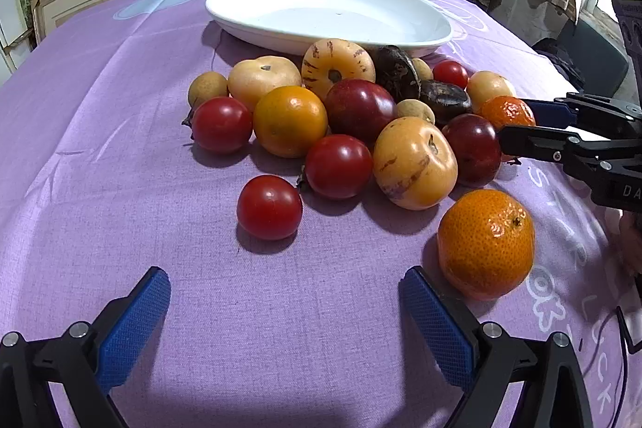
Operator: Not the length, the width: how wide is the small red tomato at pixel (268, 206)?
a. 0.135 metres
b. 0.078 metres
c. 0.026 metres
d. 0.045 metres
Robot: c.
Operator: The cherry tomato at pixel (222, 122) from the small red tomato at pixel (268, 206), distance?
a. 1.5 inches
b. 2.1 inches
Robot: b.
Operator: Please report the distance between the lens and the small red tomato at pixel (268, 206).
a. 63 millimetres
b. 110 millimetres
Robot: b.
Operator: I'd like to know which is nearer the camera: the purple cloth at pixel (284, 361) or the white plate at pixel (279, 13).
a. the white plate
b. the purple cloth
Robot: b.
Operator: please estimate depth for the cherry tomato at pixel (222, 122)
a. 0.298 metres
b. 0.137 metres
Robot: b.
